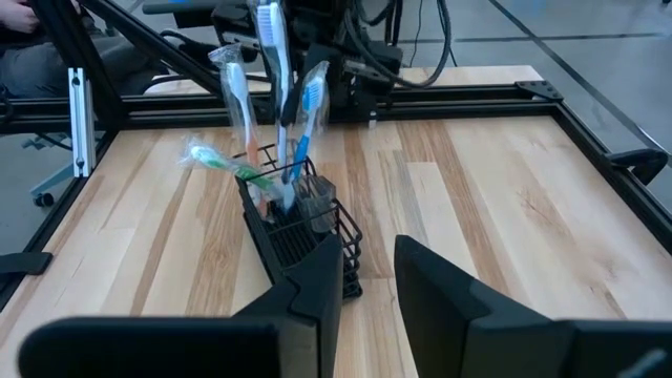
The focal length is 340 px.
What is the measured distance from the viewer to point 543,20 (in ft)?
10.550

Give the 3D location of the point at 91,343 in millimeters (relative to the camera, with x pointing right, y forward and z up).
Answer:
(-26, 35, -16)

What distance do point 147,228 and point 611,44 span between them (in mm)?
3721

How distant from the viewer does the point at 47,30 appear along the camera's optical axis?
43.8 cm

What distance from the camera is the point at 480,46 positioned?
2811mm

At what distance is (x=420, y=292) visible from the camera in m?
0.080

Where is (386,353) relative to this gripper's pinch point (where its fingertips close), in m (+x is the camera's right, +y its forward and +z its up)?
(0.037, 0.205, -0.133)

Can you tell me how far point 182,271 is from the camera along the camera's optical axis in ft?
1.229

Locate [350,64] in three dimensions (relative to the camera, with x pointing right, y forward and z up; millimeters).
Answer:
(14, 335, 123)

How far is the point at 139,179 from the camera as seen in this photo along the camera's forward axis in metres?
0.476

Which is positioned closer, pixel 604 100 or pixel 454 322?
pixel 454 322

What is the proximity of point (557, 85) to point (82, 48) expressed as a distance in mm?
2757

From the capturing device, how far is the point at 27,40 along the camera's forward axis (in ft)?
3.539

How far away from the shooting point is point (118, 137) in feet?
1.782

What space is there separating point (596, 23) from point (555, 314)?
3.944m

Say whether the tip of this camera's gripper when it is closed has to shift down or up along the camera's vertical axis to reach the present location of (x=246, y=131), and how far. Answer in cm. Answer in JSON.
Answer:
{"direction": "up", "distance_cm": 7.6}

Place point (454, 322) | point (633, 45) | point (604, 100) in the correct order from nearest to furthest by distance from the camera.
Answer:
point (454, 322) < point (604, 100) < point (633, 45)

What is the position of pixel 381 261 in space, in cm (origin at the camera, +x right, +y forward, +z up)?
(5.1, 38.2, -8.1)

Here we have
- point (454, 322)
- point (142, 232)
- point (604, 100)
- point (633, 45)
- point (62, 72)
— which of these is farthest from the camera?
point (633, 45)

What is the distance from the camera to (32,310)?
1.125 feet

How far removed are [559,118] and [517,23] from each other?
3.216 metres

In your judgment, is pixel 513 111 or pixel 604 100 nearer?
pixel 513 111

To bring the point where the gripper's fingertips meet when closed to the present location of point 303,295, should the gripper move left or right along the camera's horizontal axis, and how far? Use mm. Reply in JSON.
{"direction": "left", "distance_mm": 17}

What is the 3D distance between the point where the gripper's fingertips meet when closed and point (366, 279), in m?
0.270

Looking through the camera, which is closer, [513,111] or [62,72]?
[513,111]

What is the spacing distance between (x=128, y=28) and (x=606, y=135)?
7.906ft

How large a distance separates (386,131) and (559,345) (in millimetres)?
528
